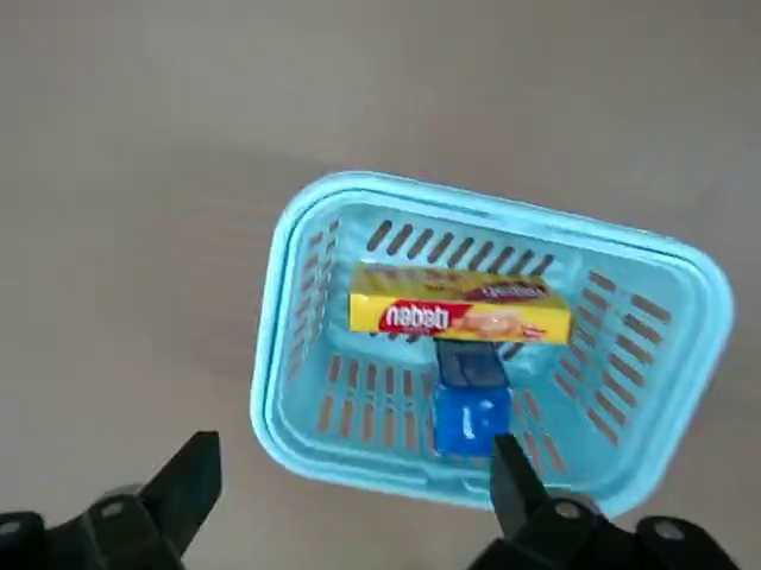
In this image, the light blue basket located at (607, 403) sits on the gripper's right.
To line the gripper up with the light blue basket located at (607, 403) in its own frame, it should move 20 centimeters to the right and 8 centimeters down.
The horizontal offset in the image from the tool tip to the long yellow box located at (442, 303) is 6 centimeters to the right.
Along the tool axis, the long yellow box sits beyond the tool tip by 26 centimeters.
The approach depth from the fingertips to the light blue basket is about 25 centimeters.
